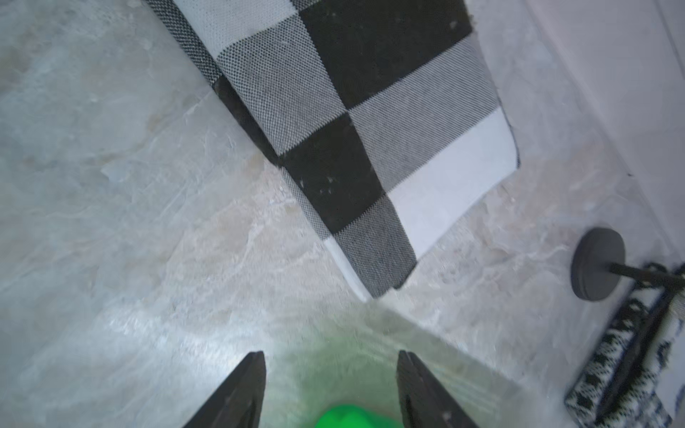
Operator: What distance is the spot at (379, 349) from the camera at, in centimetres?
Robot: 25.9
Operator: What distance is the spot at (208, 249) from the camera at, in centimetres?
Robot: 19.2
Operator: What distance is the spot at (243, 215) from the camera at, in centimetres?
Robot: 19.8
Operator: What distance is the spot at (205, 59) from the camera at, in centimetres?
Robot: 17.3
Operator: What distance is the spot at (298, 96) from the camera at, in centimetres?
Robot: 18.3
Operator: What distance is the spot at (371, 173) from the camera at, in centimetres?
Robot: 20.9
